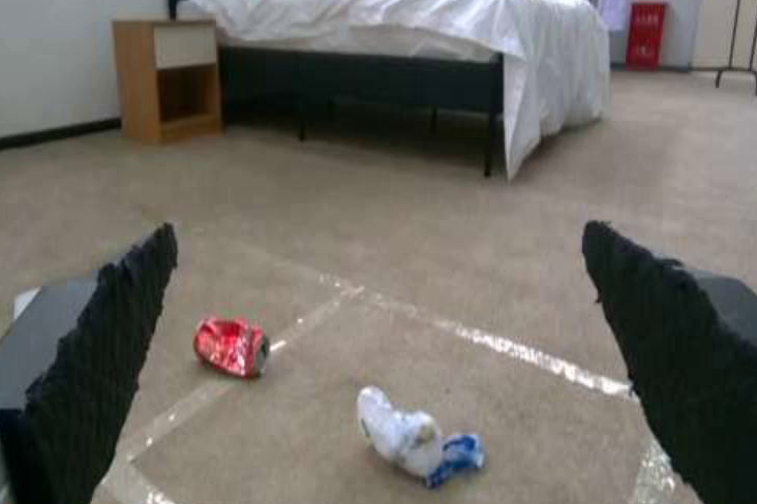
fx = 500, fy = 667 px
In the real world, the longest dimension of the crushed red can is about 5.5 in.
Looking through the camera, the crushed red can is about 35.4 in away.
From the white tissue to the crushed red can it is 14.7 in.
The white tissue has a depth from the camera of 26.8 in.
